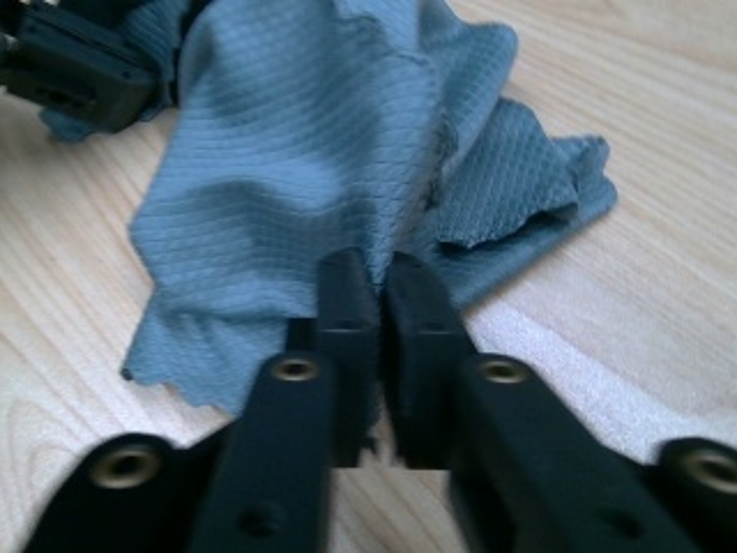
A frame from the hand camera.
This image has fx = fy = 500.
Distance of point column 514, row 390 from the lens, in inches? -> Looks like 2.7in.
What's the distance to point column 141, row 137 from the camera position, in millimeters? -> I'd estimate 167mm.
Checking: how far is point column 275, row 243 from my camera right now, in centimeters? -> 12.0cm or so.
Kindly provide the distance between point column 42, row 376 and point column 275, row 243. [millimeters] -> Roughly 75mm.
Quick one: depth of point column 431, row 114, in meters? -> It's 0.097m away.
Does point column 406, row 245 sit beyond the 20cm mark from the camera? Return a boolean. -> False
